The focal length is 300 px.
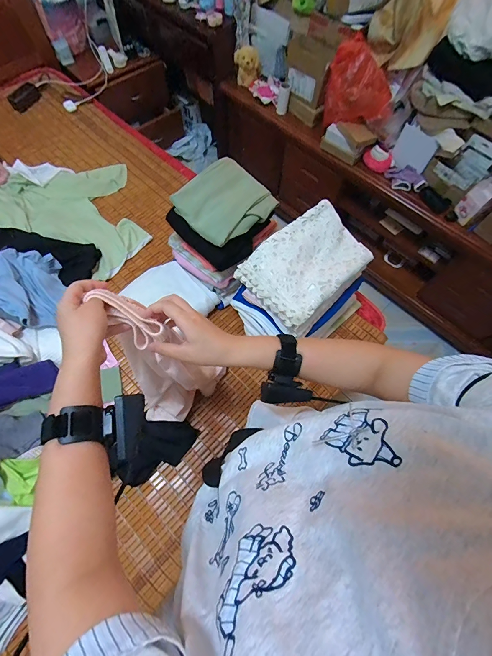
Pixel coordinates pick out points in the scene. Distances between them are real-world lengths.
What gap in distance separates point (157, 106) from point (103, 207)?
112.3cm

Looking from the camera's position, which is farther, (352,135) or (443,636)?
(352,135)

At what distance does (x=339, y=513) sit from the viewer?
0.661 ft

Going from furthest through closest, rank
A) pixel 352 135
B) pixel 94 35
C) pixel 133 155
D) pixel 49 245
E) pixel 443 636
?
1. pixel 94 35
2. pixel 133 155
3. pixel 352 135
4. pixel 49 245
5. pixel 443 636

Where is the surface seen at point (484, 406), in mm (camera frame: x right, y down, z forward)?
(179, 59, 227)

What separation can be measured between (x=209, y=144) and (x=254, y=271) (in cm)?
173.8

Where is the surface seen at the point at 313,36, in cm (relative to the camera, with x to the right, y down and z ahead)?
(25.3, -108.6, 112.5)

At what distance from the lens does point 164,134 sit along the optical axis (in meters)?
1.984

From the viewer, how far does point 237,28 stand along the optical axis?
1.252 m

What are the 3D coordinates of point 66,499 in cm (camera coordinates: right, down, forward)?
(-16.0, 15.3, 27.0)

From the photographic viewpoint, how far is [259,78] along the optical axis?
1369 mm

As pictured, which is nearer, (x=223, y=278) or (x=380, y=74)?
(x=223, y=278)

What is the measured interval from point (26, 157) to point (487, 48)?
1708 mm

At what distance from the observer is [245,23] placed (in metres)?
1.245

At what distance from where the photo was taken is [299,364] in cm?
40.2

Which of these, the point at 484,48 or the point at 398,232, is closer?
the point at 484,48

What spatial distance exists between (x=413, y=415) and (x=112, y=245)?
1085mm

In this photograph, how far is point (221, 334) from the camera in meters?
0.414

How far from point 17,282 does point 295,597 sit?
1.044 m

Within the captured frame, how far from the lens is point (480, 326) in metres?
1.401

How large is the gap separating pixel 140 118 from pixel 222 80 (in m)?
0.678

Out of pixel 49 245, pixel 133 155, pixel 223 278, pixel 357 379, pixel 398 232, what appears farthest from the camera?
pixel 398 232

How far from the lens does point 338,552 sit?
0.186 m
